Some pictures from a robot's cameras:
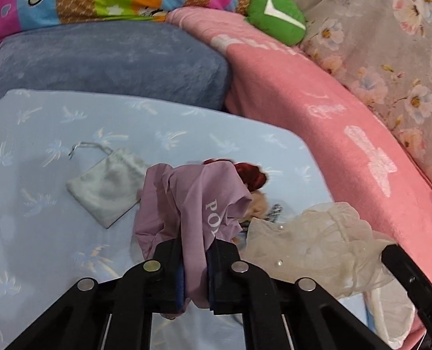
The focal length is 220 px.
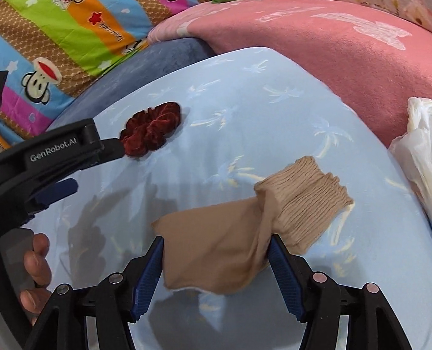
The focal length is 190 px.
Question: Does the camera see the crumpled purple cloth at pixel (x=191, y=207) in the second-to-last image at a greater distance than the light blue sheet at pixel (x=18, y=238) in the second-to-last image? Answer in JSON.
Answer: {"estimate": false}

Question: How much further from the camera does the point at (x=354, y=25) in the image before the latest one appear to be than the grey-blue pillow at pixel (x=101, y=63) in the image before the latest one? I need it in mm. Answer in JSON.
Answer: {"estimate_mm": 311}

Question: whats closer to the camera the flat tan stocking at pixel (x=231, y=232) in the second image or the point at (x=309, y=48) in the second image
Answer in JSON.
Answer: {"estimate": "flat tan stocking at pixel (x=231, y=232) in the second image"}

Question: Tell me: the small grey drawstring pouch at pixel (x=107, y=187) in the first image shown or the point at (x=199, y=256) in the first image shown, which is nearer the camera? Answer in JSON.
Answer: {"estimate": "point at (x=199, y=256) in the first image shown"}

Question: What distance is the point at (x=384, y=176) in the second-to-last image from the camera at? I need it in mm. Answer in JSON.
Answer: {"estimate_mm": 473}

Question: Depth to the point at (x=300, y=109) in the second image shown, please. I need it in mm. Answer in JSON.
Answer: {"estimate_mm": 185}

